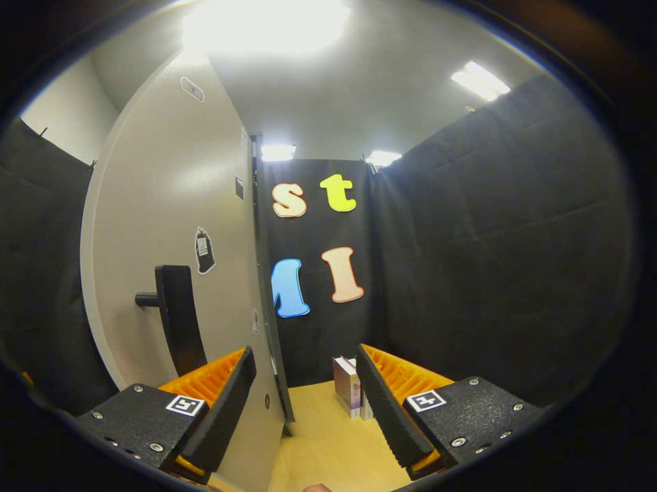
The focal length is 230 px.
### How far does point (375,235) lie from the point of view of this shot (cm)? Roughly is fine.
approx. 113 cm

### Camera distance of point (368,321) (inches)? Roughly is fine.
approx. 38 in

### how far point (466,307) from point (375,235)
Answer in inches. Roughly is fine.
approx. 24 in

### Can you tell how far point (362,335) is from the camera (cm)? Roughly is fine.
approx. 94 cm

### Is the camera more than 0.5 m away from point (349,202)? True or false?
true

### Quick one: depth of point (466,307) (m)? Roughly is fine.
approx. 0.69 m

